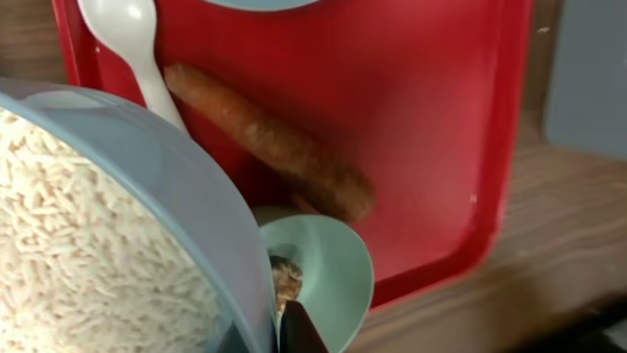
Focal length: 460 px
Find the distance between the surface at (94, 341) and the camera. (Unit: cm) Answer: 10.3 cm
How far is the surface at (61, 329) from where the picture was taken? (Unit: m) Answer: 0.101 m
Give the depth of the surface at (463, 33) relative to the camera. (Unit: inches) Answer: 12.6 in
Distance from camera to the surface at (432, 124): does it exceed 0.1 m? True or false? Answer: True
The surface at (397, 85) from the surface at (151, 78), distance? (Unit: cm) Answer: 16.3 cm
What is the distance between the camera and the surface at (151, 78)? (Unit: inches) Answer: 8.6 in
